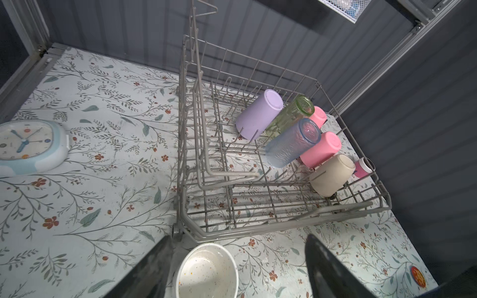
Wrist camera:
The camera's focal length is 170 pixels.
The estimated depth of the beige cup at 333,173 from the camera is 0.437 metres.
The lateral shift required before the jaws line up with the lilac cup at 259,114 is 0.058 metres right.
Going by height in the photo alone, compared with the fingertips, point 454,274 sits lower.
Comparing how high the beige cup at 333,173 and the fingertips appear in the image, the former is higher.
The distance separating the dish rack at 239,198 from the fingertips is 0.341 metres.
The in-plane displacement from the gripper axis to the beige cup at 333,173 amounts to 0.253 metres right and 0.161 metres down.
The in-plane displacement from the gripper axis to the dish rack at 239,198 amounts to 0.006 metres right and 0.209 metres down.
